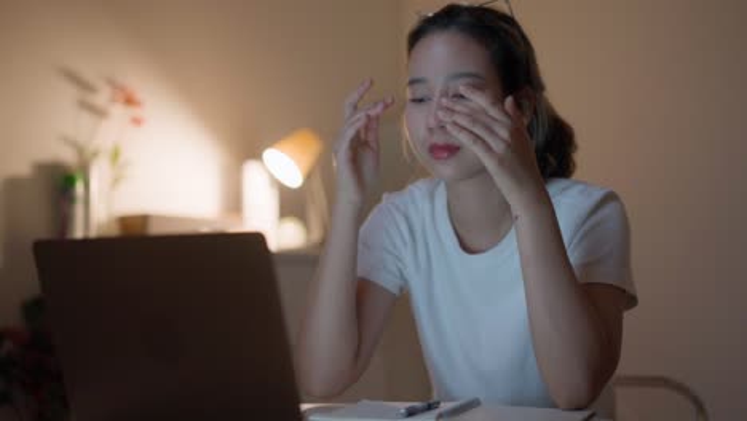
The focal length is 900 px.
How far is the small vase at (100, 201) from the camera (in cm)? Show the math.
Edges: (100, 155), (100, 235)
True size parallel to the image plane: about 21.0 cm
Size in the image = 235 - 155 = 80 px
Depth = focal length * true size / size in the image = 900 * 21.0 / 80 = 236.2 cm
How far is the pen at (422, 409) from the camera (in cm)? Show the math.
Edges: (399, 414), (440, 401)
True size parallel to the image plane: about 4.9 cm
Size in the image = sqrt((440 - 399)^2 + (414 - 401)^2) = 43 px
Depth = focal length * true size / size in the image = 900 * 4.9 / 43 = 102.6 cm
